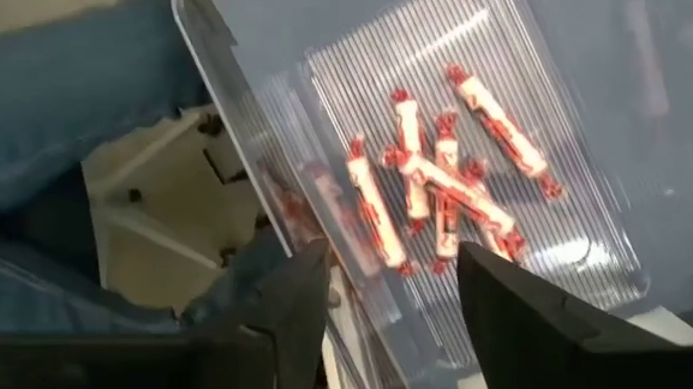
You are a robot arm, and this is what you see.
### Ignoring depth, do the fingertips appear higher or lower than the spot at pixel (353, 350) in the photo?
The fingertips are higher in the photo.

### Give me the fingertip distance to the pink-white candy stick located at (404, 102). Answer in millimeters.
Around 120 mm, I'd say.

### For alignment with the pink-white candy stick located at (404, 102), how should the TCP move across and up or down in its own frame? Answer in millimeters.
It's 13 mm to the right and 24 mm up in the gripper's frame.

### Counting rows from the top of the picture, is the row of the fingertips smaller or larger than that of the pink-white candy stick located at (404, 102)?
The row number is larger for the fingertips.

